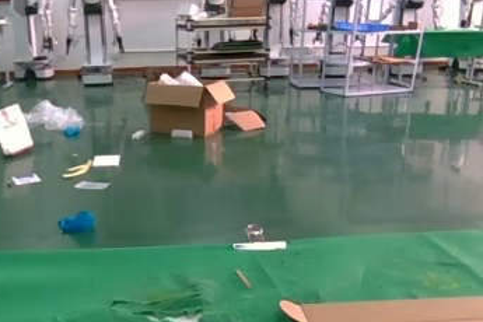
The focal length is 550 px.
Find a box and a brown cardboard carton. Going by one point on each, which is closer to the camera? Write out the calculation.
Box: pixel (177, 108), depth ~ 416.3 cm
Brown cardboard carton: pixel (245, 4), depth ~ 548.2 cm
Compare the depths: 416.3 < 548.2
Answer: box
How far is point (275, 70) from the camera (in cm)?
580.3
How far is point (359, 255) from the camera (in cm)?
75.5
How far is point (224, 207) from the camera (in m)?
2.948
